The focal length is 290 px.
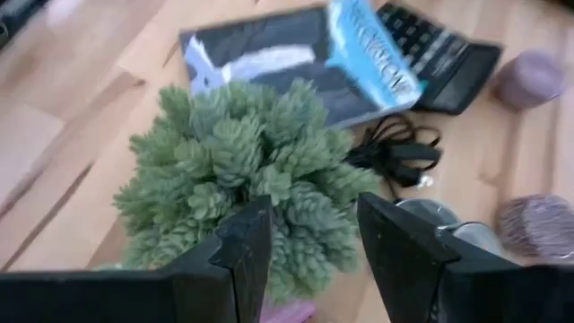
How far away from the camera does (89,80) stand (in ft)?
0.914

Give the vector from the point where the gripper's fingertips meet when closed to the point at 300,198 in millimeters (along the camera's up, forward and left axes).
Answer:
(-1, 43, 3)

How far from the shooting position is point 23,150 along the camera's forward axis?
25.1 centimetres

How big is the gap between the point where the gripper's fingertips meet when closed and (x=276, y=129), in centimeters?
6.5

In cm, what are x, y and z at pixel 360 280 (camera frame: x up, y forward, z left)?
(-10.6, 26.0, -6.7)

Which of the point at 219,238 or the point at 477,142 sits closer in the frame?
the point at 219,238

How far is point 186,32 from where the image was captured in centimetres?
29.8

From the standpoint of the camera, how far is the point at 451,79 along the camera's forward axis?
30.4 centimetres

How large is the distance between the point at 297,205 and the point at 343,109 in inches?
6.16

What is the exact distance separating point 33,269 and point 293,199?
22.4cm

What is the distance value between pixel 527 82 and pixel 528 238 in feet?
0.546

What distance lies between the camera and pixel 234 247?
0.066m

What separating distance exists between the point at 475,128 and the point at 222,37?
0.298m

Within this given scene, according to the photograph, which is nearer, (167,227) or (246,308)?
(246,308)

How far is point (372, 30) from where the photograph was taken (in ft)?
1.029

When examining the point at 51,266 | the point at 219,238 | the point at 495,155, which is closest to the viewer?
the point at 219,238

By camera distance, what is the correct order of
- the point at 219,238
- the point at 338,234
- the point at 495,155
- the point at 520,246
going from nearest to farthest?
1. the point at 219,238
2. the point at 338,234
3. the point at 520,246
4. the point at 495,155

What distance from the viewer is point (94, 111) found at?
27.0 cm

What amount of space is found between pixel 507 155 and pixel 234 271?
1.218ft

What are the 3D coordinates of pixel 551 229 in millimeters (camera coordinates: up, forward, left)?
(-61, 261, -241)

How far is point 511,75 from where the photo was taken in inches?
12.46

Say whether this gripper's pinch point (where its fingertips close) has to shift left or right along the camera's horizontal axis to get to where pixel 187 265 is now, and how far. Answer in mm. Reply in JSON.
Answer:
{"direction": "left", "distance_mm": 30}

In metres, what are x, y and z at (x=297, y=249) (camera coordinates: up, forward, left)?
(-0.046, 0.153, -0.006)

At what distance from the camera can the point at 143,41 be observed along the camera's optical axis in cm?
30.0

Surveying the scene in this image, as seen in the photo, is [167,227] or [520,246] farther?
[520,246]

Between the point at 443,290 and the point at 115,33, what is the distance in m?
0.355

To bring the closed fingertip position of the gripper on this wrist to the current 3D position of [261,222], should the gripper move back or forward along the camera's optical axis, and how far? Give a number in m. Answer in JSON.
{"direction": "back", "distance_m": 0.023}
